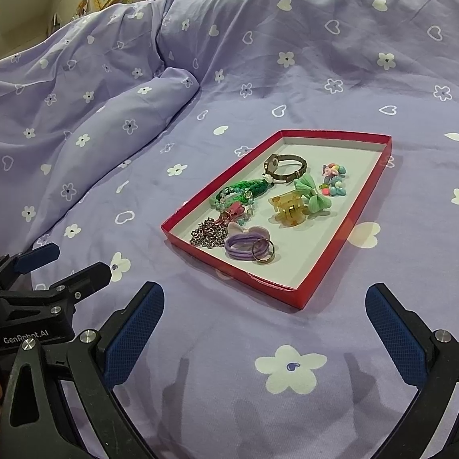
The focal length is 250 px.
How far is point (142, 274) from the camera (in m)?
0.26
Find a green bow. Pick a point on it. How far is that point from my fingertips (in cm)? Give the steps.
Where the fingertips would meet: at (265, 281), depth ≈ 12.9 cm
Green bow: at (305, 185), depth ≈ 27.2 cm
Ahead = object depth - fingertip depth = 27.2 - 12.9 = 14.3 cm
Right of the fingertips ≈ 4.6 cm
Down from the fingertips ≈ -6.8 cm
Straight-line distance = sqrt(ahead^2 + right^2 + down^2) = sqrt(14.3^2 + 4.6^2 + (-6.8)^2) = 16.5 cm
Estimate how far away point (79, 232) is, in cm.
38.5
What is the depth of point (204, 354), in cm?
16.0
